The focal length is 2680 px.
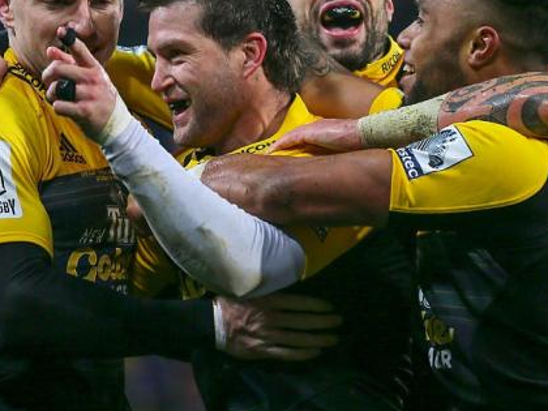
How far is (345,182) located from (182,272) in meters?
1.47

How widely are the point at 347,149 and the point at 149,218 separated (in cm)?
90

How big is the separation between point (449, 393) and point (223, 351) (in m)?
0.71

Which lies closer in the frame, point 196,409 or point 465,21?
point 465,21

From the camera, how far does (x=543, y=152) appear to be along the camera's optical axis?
7.08 meters

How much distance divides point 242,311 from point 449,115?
79 centimetres

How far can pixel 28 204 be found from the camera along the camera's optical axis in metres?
7.63

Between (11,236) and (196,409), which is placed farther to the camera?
(196,409)

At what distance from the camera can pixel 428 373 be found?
26.2 ft

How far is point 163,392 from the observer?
25623 millimetres

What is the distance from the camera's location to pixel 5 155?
767 cm

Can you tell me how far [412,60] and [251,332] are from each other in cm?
129

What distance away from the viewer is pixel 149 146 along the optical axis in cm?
681

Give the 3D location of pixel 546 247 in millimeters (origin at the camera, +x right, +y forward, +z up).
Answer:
(722, 7108, -111)

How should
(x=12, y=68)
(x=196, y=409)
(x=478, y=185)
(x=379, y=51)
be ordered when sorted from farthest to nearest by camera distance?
(x=196, y=409), (x=379, y=51), (x=12, y=68), (x=478, y=185)

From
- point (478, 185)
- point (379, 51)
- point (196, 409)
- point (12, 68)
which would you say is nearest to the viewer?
point (478, 185)

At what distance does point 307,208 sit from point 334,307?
56cm

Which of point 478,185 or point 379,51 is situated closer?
point 478,185

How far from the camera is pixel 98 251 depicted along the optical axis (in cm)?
818

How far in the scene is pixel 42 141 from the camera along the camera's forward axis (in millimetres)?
8007

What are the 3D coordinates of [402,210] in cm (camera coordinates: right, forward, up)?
(33, 695, -1)

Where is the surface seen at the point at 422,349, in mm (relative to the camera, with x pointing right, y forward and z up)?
(443, 8011, -429)

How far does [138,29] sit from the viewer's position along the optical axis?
31993mm
